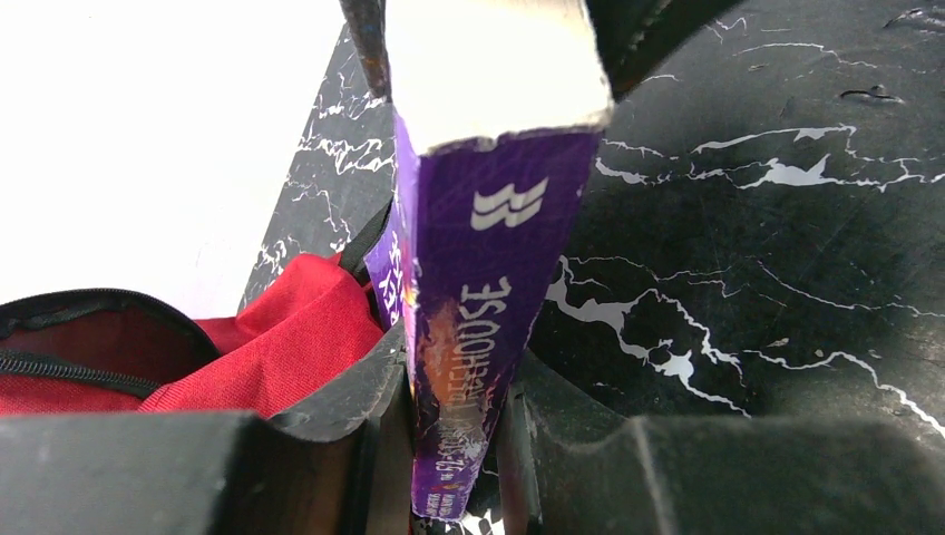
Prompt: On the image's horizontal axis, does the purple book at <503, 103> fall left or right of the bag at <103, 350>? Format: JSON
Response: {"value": "right"}

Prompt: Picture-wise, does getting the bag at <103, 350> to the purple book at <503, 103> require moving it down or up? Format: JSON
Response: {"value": "up"}

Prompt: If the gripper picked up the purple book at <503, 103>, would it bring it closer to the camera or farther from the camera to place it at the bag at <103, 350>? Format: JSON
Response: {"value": "farther"}

